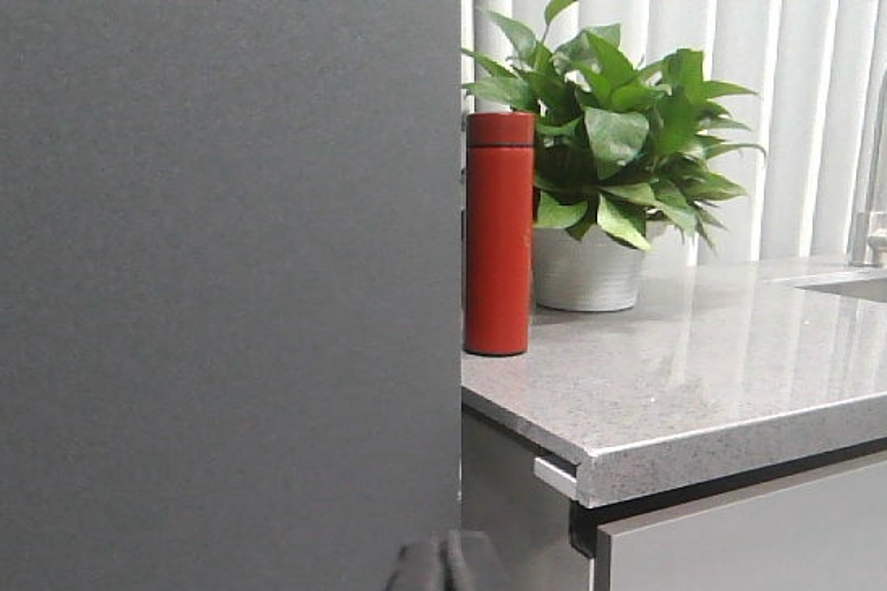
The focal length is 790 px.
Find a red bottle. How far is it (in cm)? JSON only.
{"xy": [497, 232], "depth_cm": 74.9}
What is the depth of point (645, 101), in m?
0.915
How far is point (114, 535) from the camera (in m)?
0.370
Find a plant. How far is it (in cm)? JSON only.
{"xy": [611, 146], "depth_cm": 85.1}
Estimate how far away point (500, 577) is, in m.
0.098
